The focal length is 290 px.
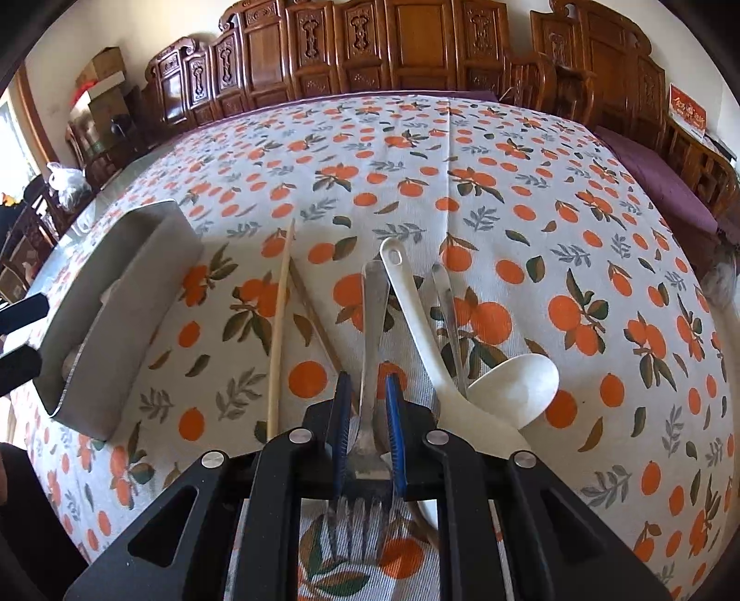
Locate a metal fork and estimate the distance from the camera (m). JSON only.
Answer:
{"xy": [373, 324], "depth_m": 0.163}

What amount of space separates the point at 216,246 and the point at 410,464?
240 millimetres

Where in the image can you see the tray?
(120, 296)

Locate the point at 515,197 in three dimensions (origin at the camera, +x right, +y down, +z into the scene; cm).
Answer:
(13.4, -10.4, 21.9)

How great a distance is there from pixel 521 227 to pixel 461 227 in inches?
2.04

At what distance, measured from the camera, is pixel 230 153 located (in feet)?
1.232

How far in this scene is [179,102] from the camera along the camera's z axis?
105.5 cm

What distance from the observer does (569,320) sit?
147mm

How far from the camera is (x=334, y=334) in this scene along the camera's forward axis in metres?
0.162

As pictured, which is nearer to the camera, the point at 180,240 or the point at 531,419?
the point at 531,419

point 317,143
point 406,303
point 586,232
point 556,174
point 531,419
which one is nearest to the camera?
point 531,419

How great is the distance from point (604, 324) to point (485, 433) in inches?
4.66

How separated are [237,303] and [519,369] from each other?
179 mm

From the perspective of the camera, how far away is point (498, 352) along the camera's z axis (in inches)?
5.64

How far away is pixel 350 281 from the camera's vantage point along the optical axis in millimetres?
183

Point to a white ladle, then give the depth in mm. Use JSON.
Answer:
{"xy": [509, 384], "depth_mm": 120}

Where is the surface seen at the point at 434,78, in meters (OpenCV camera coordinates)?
(0.261, -0.923, 0.821)

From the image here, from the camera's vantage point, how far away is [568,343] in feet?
0.455

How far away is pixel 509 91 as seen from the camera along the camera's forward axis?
682mm

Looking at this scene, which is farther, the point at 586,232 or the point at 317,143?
the point at 317,143
